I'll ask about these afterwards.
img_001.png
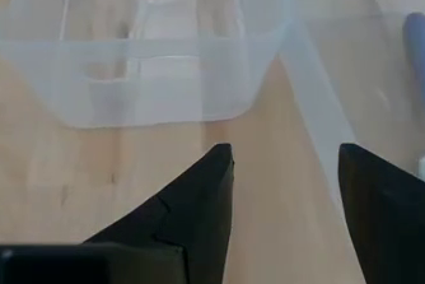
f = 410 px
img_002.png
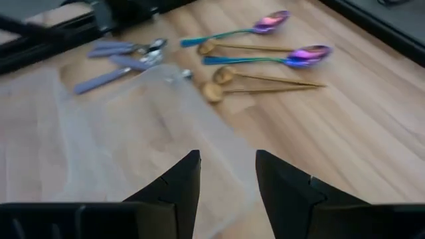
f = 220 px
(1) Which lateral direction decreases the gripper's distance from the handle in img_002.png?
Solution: left
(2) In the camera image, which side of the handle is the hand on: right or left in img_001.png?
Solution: left
